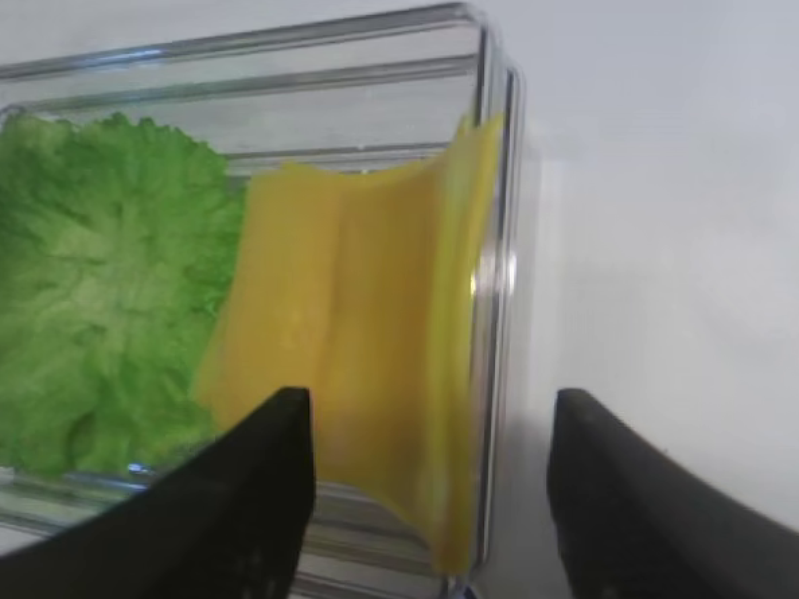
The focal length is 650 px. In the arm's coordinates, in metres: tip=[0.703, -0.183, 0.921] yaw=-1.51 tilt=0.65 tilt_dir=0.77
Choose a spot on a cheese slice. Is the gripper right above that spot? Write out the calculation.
Cheese slice: pixel (347, 308)
Going straight down, the gripper lands at: (472, 429)
Offset right in the picture ~ -0.047 m
Offset up in the picture ~ 0.030 m
Picture right, in the arm's axes = (cos(yaw), sin(yaw)) = (cos(-1.51), sin(-1.51)) = (0.061, -0.998)
Picture up, in the arm's axes = (-sin(yaw), cos(yaw)) = (0.998, 0.061)
Move = offset right * picture right + offset up * picture up = -0.047 * (0.061, -0.998) + 0.030 * (0.998, 0.061) = (0.027, 0.049) m
New position = tip + move = (0.703, -0.183) + (0.027, 0.049) = (0.730, -0.134) m
Length of the move = sqrt(0.027**2 + 0.049**2) = 0.056 m
Lined up (within 0.02 m)? 0.056 >= 0.02, so no
